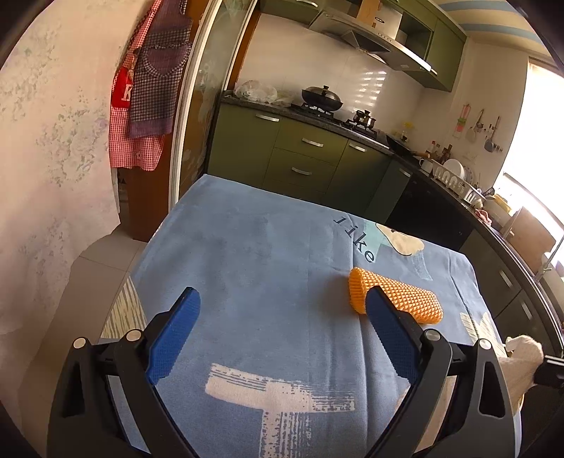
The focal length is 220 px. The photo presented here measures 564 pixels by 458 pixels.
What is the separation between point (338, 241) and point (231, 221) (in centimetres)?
14.7

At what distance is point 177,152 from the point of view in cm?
70.9

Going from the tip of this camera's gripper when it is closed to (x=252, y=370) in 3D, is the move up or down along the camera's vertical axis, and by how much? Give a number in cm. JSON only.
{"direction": "down", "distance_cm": 7.1}

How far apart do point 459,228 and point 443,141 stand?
106.7 cm

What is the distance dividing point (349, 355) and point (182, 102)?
81.5 cm

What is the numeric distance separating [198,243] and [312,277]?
0.130 meters

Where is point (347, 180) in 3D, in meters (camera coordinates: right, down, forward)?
(0.498, -0.380, 1.520)

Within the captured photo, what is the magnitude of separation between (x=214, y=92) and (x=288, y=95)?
733 mm

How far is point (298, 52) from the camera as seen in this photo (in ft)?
4.370

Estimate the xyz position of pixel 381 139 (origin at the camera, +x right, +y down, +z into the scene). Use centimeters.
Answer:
(85.7, -77.9, 156.0)

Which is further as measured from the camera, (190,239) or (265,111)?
(265,111)

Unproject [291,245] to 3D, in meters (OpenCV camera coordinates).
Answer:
(0.014, 0.016, 0.263)

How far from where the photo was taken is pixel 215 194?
0.941ft

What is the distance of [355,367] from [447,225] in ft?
3.632

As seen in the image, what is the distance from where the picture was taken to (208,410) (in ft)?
0.345

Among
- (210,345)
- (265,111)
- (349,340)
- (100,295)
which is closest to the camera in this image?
(210,345)

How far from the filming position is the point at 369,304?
0.105 metres

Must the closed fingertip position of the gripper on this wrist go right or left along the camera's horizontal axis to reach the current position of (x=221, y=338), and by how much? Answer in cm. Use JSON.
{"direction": "left", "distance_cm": 4.6}

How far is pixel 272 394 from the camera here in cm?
13.0

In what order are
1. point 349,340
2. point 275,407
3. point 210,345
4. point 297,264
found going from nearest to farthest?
point 275,407 → point 210,345 → point 349,340 → point 297,264

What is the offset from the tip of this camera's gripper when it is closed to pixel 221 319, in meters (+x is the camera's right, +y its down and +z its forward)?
(-0.050, 0.039, 0.039)

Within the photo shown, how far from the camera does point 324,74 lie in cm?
145.7

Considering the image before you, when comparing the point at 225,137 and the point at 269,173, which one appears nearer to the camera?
the point at 225,137

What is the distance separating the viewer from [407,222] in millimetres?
1212

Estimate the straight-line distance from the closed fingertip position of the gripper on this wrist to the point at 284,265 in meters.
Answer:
0.108

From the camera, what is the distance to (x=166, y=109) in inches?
25.06

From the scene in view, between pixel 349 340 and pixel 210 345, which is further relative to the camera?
pixel 349 340
